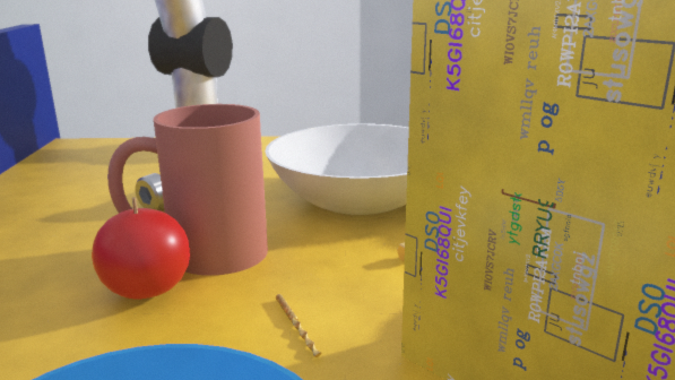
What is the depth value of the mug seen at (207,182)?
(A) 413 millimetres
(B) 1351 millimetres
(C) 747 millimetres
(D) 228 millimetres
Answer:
(A)
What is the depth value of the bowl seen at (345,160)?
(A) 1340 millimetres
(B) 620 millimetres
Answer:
(B)
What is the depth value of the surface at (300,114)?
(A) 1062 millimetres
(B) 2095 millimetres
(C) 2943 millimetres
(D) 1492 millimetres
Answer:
(C)
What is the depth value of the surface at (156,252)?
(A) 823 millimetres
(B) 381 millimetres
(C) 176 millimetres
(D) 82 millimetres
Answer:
(B)
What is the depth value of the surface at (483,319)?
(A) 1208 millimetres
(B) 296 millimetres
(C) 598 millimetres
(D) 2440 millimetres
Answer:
(B)
